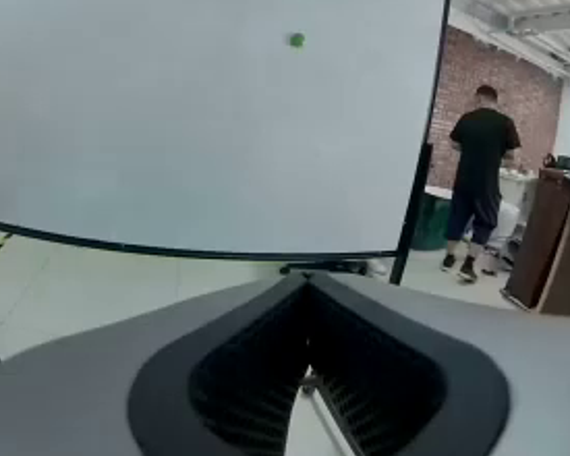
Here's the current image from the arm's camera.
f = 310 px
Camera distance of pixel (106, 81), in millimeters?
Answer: 524 mm
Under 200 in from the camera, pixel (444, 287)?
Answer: Yes
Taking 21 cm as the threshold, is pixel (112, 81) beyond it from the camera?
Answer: Yes
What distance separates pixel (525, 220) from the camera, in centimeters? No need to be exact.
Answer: 378 cm
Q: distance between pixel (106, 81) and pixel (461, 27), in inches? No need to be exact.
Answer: 164 in
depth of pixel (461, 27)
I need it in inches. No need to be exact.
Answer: 118 in
